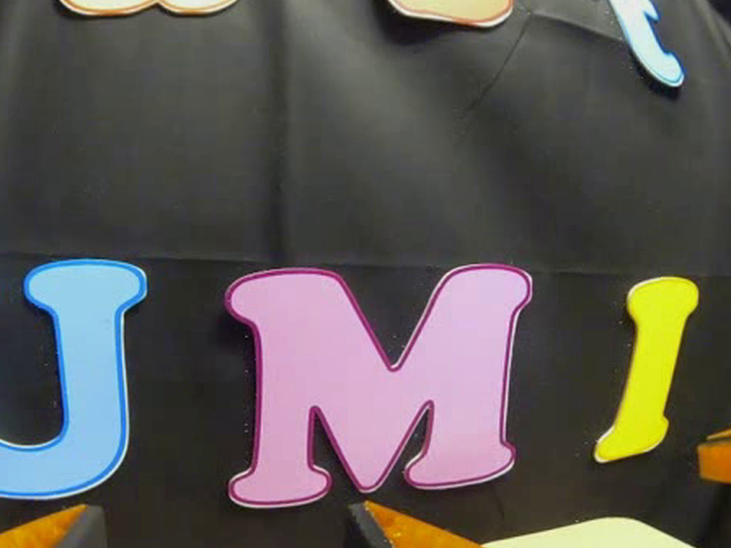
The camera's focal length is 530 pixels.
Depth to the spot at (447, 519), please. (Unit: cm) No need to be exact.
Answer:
Depth: 60 centimetres.
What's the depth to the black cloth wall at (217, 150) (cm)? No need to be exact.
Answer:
I'd say 51 centimetres.
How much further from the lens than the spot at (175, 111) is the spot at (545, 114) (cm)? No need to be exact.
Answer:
Around 13 centimetres, I think.
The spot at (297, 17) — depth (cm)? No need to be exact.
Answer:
Estimated at 54 centimetres.
